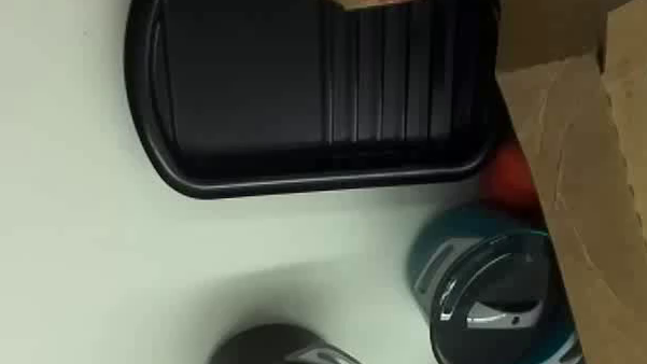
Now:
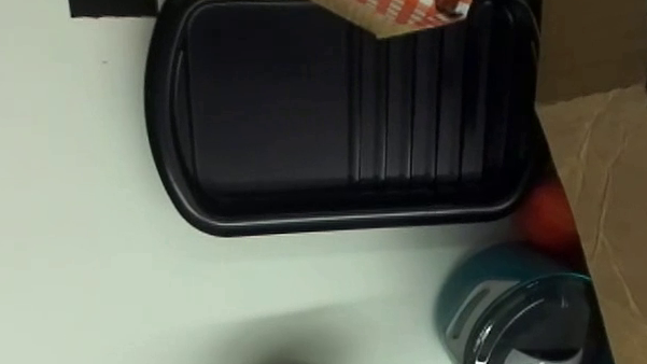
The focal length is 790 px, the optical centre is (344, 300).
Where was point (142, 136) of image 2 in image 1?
[123, 104]
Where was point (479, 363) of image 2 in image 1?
[445, 315]
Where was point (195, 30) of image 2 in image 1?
[171, 1]
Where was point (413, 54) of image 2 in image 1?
[382, 21]
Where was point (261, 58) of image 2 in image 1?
[235, 27]
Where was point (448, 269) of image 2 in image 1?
[418, 227]
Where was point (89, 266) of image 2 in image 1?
[77, 228]
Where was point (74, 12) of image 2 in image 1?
out of view
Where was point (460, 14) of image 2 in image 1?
out of view
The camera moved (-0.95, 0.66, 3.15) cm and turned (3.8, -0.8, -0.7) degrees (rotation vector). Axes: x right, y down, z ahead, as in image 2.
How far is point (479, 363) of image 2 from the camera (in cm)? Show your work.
Match in image 1: (445, 315)
Lens distortion: small
With the camera's turn undone = (445, 315) rotated by (-3.8, 0.8, 0.7) degrees = (456, 369)
Parallax in x = 456 - 479 = -23 px
Pixels from centre = 456 - 344 = 112 px
Depth = (focal length · move right - pixels from centre · move ahead) / parallax = (790 · (-0.95) - 112 · 3.15) / (-23) = (-750.5 - 352.8) / (-23) = -1103.3 / (-23) = 48.0 cm
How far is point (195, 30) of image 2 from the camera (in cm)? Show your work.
Match in image 1: (171, 1)
Lens distortion: small
With the camera's turn undone = (171, 1) rotated by (-3.8, 0.8, 0.7) degrees = (190, 58)
Parallax in y = 58 - 30 = 28 px
Pixels from centre = 58 - 300 = -242 px
Depth = (focal length · move down - pixels from centre · move ahead) / parallax = (790 · 0.66 - (-242) · 3.15) / 28 = (521.4 - (-762.3)) / 28 = 1283.7 / 28 = 45.8 cm
